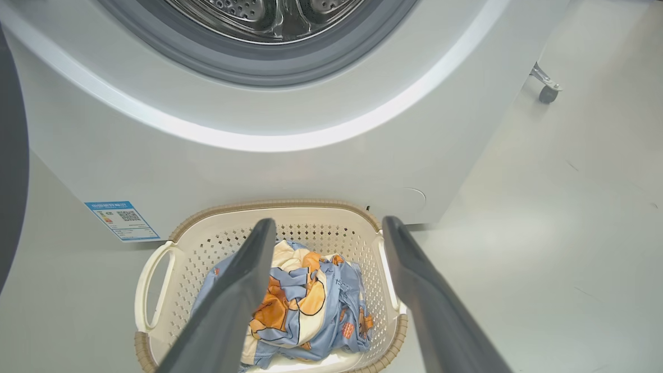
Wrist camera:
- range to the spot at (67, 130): 254 mm
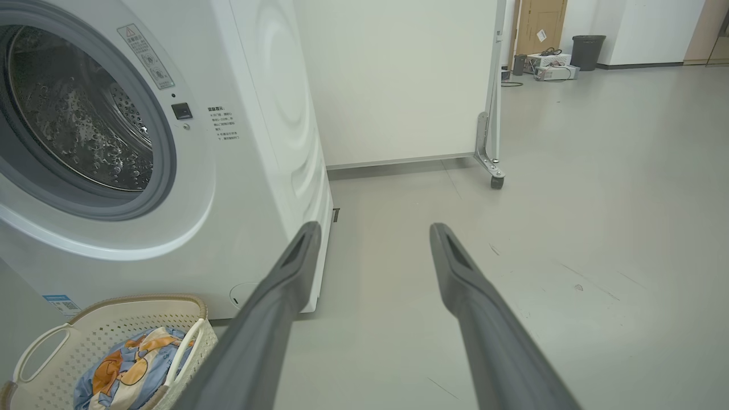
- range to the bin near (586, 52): 2088 mm
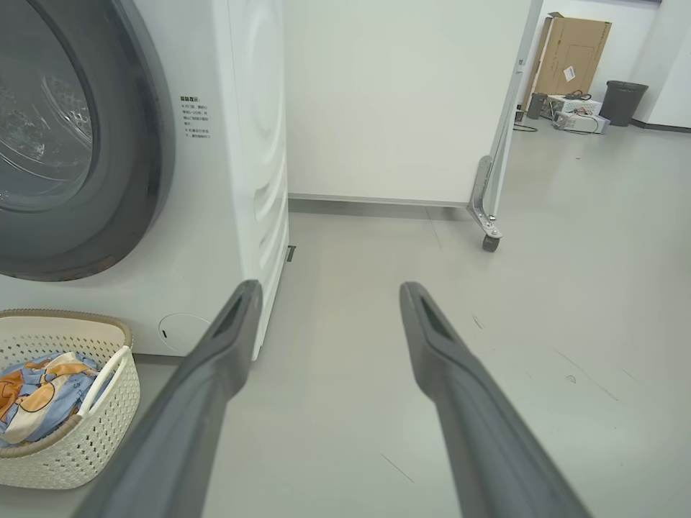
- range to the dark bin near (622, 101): 2251 mm
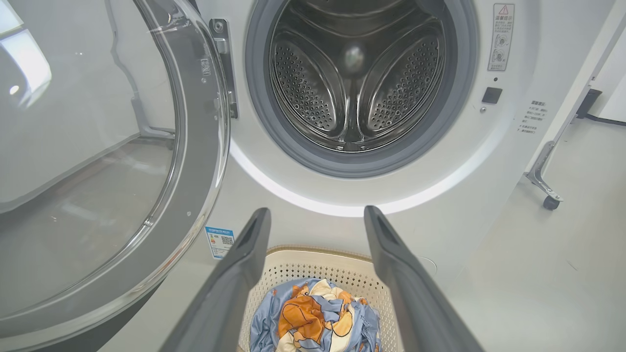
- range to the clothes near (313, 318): 355 mm
